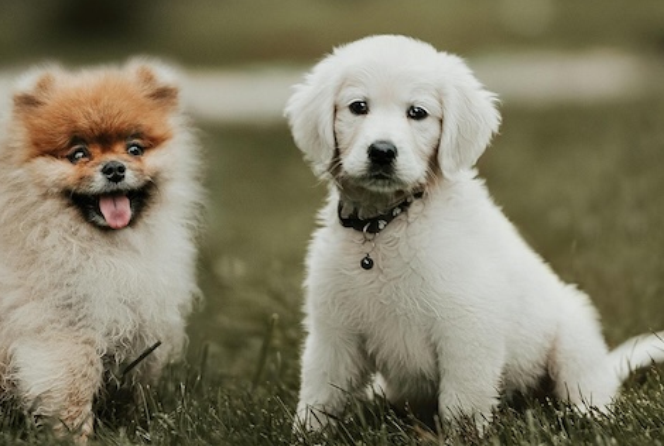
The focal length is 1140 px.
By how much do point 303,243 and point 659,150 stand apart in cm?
294

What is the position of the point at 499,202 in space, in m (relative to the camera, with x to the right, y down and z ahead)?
(1.06, -0.13, 7.39)

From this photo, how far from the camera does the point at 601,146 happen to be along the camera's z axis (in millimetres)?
8822

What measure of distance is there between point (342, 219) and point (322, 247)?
5.0 inches

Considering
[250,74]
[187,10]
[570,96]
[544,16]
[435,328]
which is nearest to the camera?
[435,328]

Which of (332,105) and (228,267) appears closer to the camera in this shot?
(332,105)

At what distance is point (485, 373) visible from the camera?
3.47 metres

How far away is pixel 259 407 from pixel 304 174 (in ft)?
19.5

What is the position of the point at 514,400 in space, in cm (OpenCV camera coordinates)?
(61, 60, 390)

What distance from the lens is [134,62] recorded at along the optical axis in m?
3.84

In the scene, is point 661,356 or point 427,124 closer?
point 427,124

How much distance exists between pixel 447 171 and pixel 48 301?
1.30 metres

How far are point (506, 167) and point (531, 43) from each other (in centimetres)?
1021

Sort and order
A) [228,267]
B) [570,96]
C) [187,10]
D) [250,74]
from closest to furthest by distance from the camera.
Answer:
[228,267]
[570,96]
[250,74]
[187,10]

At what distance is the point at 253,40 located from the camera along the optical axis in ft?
64.9

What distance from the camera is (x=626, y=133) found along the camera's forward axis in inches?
362

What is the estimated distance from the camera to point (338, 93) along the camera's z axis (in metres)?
3.54

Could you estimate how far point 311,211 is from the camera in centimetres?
805

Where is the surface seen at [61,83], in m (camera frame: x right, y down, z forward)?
(-0.87, -0.45, 3.62)

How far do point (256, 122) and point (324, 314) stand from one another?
9.27 meters

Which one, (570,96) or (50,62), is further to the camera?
(570,96)

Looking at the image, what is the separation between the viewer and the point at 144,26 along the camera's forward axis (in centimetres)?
2147

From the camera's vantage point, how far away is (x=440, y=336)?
3468 mm
